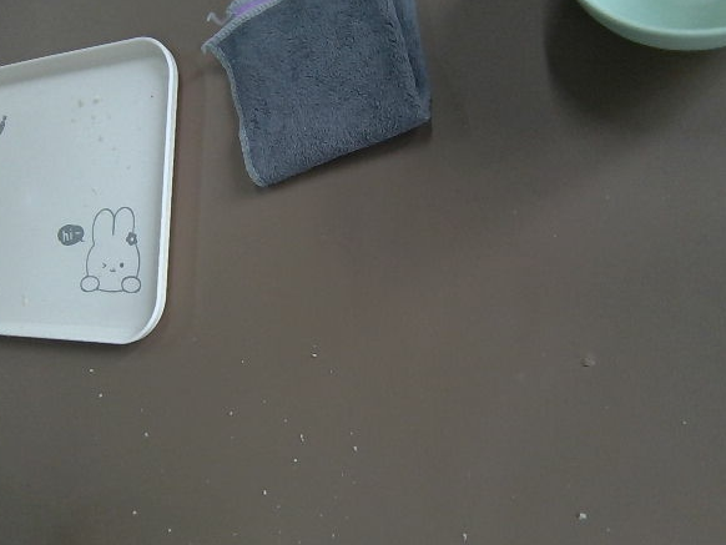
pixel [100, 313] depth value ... 16.9 in
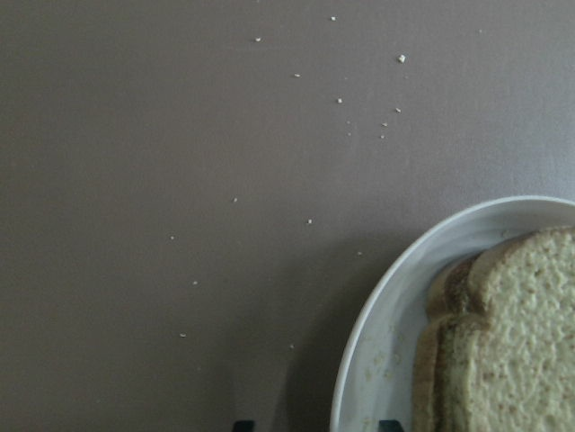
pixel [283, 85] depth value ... 7.6 in
